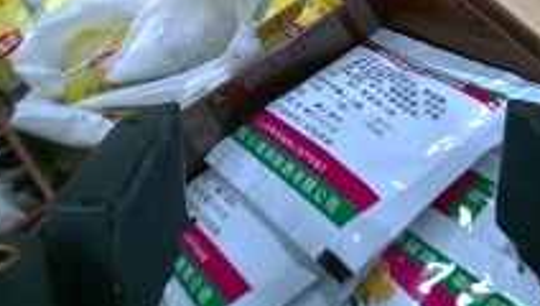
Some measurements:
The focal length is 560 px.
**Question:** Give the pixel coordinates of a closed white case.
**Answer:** No closed white case in view, so I can't say.

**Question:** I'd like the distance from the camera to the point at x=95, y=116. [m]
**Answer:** 0.159 m

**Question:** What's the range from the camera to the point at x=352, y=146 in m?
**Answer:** 0.152 m

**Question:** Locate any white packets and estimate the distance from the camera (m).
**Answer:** x=368, y=138, 0.154 m

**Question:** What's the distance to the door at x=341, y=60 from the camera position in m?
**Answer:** I don't see a door.

